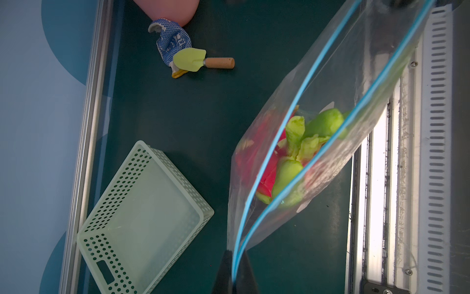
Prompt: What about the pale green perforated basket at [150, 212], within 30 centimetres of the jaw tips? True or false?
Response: false

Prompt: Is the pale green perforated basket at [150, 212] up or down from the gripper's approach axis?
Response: down

